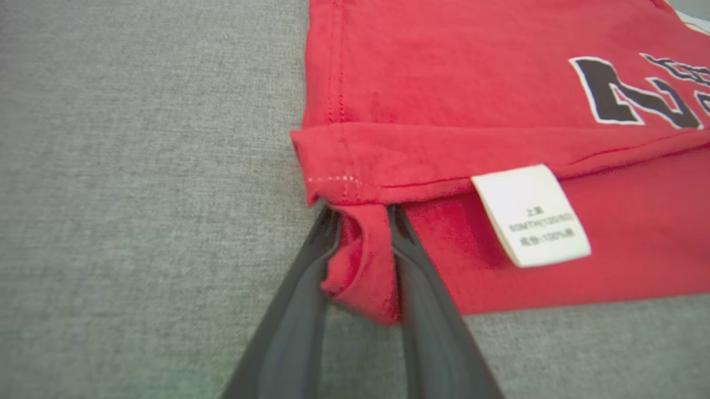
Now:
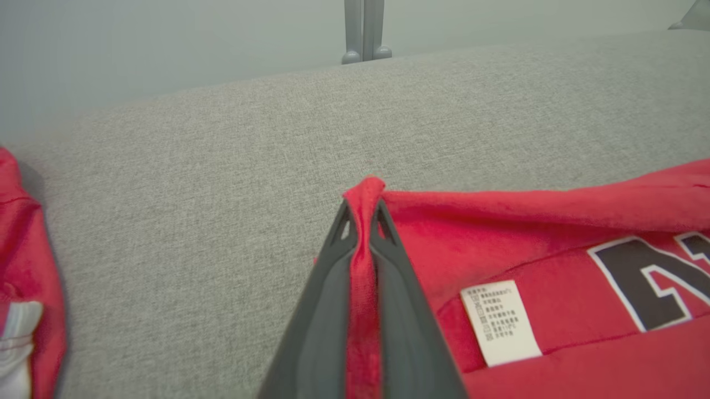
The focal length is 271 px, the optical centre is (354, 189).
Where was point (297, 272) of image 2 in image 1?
[244, 84]
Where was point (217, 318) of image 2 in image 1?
[143, 103]
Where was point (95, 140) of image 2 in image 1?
out of view
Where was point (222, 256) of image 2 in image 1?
[168, 53]
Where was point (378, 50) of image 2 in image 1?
out of view
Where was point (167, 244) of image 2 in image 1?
[113, 32]
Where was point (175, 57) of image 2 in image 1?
out of view
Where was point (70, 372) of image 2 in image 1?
out of view
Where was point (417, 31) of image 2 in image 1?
out of view
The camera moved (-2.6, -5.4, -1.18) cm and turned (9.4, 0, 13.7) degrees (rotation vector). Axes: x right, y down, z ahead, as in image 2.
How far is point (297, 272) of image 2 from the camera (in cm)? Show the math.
Same point in image 1: (244, 84)
Lens distortion: small
Corrected for the turn = (244, 84) rotated by (-9.4, 0, -13.7) degrees = (233, 159)
Shift in y = 159 - 272 = -113 px
Pixels from centre = 159 - 189 = -30 px
Depth = (focal length × move down - pixels from centre × move ahead) / shift = (271 × (-5.4) - (-30) × (-1.18)) / (-113) = (-1463.4 - 35.4) / (-113) = -1498.8 / (-113) = 13.3 cm
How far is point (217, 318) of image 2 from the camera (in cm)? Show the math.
Same point in image 1: (143, 103)
Lens distortion: small
Corrected for the turn = (143, 103) rotated by (-9.4, 0, -13.7) degrees = (139, 200)
Shift in y = 200 - 318 = -118 px
Pixels from centre = 200 - 189 = 11 px
Depth = (focal length × move down - pixels from centre × move ahead) / shift = (271 × (-5.4) - 11 × (-1.18)) / (-118) = (-1463.4 - (-12.98)) / (-118) = -1450.42 / (-118) = 12.3 cm
